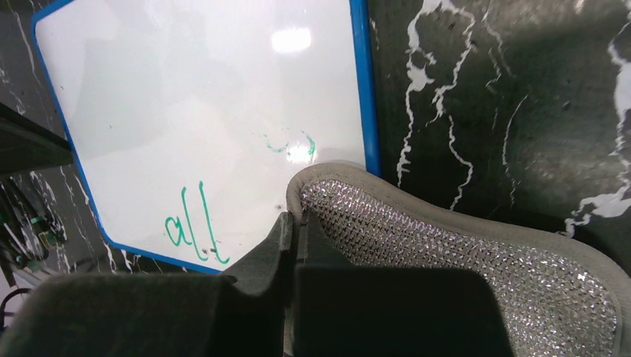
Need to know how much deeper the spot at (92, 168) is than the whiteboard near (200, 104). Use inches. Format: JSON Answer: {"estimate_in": 4.1}
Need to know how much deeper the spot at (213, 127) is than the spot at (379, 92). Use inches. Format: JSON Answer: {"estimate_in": 2.3}
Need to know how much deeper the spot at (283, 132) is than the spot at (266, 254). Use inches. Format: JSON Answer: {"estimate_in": 3.1}
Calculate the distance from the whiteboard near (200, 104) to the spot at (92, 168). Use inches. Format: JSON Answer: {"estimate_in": 6.9}
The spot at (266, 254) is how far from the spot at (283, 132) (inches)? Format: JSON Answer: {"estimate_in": 3.6}
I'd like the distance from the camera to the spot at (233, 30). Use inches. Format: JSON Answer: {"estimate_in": 6.6}
